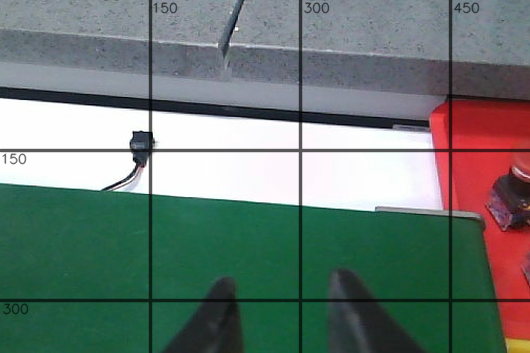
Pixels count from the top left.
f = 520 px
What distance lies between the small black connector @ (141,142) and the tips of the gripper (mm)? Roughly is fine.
Around 431 millimeters
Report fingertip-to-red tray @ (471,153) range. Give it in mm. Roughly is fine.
Around 450 millimeters
